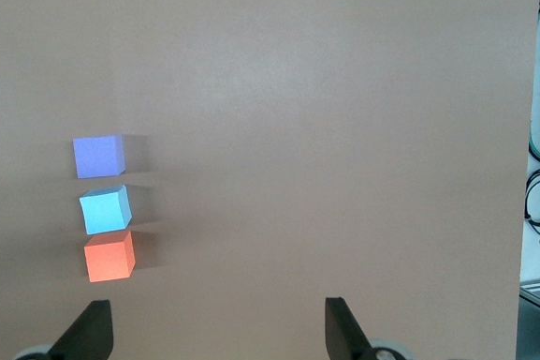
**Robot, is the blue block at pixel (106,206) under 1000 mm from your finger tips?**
Yes

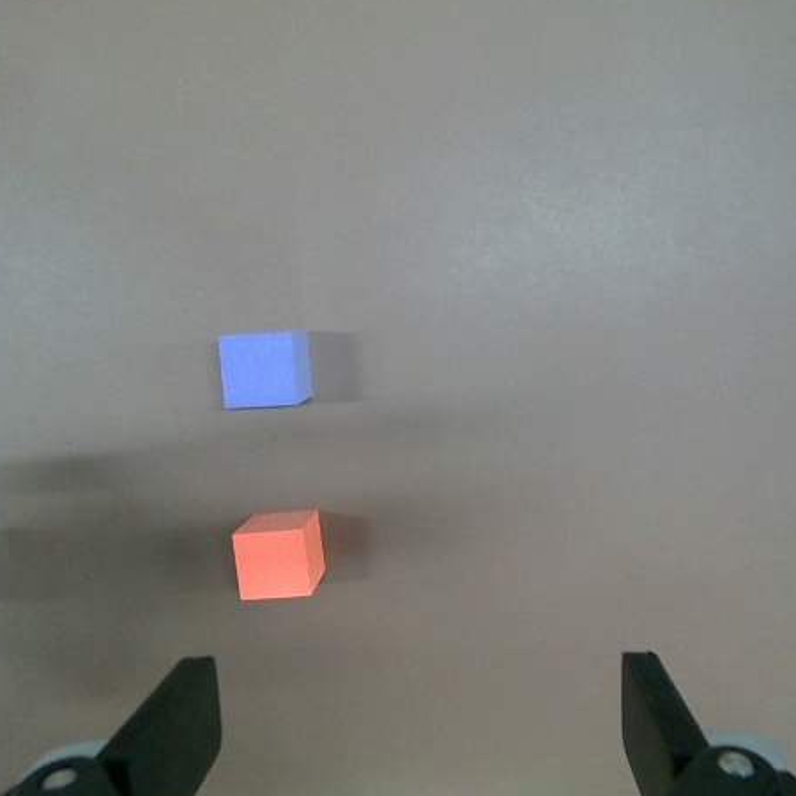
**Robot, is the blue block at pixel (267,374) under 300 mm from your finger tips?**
No

